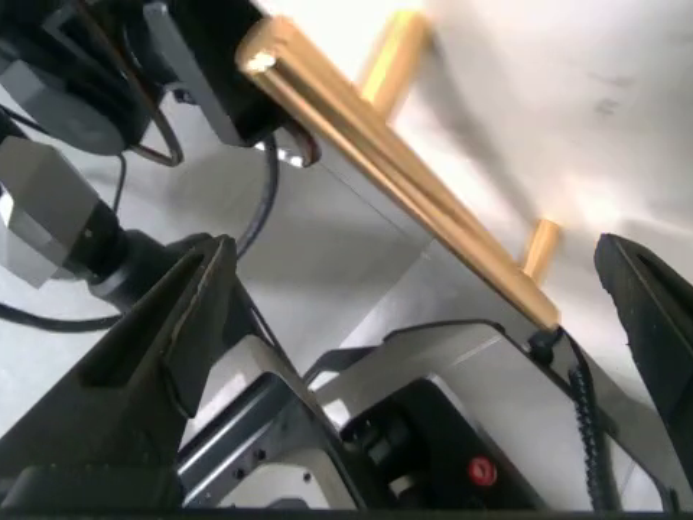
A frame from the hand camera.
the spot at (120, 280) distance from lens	48cm.
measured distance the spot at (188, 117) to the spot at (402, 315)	53cm.
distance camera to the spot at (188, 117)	68cm.
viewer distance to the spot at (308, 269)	88cm.
